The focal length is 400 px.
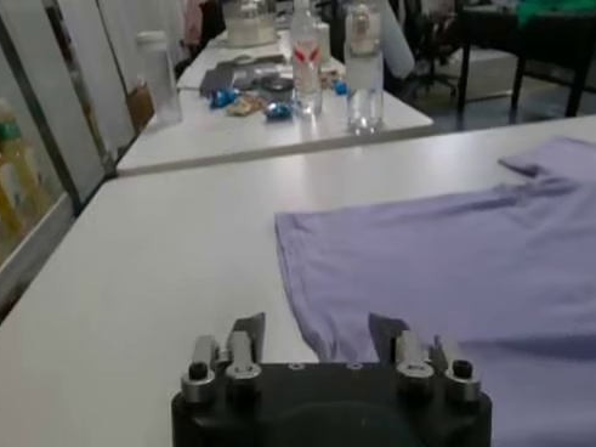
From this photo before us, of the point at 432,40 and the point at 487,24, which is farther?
the point at 432,40

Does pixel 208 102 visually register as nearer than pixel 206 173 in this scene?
No

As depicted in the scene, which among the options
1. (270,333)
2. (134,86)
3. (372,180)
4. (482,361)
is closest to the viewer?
(482,361)

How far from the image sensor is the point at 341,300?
356mm

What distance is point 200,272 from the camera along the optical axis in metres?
0.415

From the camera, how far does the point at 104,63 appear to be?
2534mm

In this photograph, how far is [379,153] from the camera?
638 mm

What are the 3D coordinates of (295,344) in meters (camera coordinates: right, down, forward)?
(-0.002, 0.097, 0.321)

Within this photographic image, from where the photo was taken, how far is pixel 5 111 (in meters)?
0.636

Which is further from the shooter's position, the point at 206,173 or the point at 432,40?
the point at 432,40

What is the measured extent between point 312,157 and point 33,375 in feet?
1.545

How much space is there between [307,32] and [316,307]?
65.4 cm

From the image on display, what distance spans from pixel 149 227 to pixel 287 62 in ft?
3.746

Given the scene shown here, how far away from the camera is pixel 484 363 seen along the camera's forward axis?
287 mm

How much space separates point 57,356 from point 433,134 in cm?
67.0

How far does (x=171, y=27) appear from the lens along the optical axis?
4436mm

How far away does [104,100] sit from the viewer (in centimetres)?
245.5

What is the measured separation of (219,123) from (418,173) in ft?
1.637

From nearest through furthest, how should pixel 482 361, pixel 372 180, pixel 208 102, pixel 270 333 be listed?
pixel 482 361 → pixel 270 333 → pixel 372 180 → pixel 208 102

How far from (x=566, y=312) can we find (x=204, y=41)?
4.496 metres

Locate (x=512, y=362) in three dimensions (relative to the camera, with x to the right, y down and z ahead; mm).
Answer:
(155, 100, 287)

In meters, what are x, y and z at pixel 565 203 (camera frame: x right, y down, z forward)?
(0.306, -0.023, 0.460)

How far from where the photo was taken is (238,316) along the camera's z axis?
35.4cm
